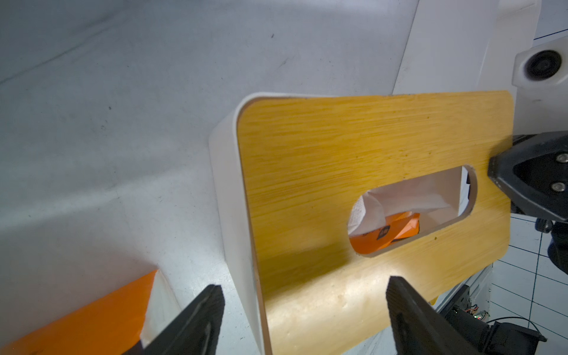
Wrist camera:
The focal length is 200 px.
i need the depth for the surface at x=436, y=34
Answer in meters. 0.242 m.
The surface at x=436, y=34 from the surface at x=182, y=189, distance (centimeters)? 32.2 cm.
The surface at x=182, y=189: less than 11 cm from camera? Nope.
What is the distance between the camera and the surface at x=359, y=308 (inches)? 4.1 in.
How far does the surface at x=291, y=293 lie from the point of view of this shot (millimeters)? 86 mm.
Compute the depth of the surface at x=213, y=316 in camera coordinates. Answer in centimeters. 8.9 cm.
